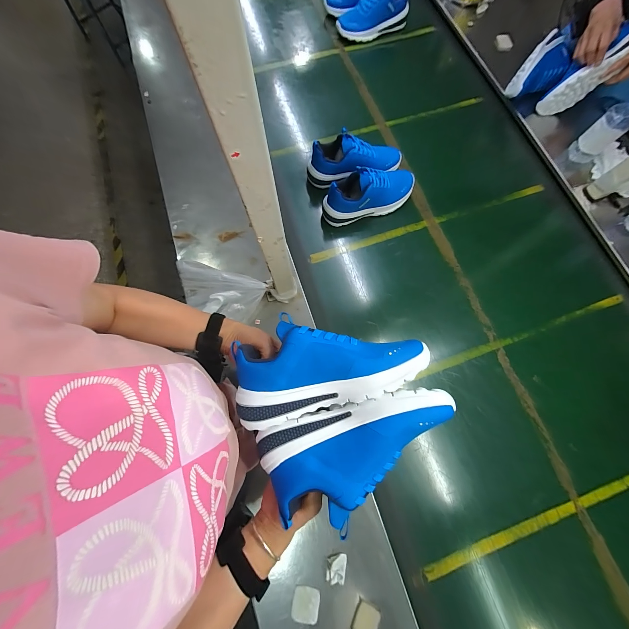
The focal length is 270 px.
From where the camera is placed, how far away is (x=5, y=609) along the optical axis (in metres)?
0.131

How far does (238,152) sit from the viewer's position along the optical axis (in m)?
0.237

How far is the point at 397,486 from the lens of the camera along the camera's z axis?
0.538 metres

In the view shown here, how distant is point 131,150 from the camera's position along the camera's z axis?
5.404 feet

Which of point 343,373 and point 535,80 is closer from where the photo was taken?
point 343,373

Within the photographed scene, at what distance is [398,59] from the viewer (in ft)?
3.221

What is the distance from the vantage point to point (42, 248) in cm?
23.0

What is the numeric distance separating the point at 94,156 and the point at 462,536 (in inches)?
100.31

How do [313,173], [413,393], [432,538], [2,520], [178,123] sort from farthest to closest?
[178,123] → [313,173] → [432,538] → [413,393] → [2,520]

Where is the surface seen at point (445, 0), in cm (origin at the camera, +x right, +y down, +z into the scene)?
(47.7, -114.7, 96.8)

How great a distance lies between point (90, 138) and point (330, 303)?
2.162 m

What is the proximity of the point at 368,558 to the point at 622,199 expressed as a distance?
1.091 m

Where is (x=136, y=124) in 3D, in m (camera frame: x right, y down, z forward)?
(-1.077, -1.152, 1.606)

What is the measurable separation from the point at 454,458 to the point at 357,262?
19.71 inches

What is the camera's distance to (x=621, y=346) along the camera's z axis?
657 mm

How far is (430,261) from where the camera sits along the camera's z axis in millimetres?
691

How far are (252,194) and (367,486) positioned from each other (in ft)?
1.146

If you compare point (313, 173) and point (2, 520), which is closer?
point (2, 520)

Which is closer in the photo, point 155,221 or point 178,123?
point 178,123

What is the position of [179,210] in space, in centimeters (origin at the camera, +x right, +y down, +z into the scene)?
(-35.6, -27.5, 70.1)

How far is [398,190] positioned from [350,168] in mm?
140

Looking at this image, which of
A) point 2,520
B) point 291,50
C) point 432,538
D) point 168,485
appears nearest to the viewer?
point 2,520

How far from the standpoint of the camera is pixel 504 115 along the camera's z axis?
83.7 cm
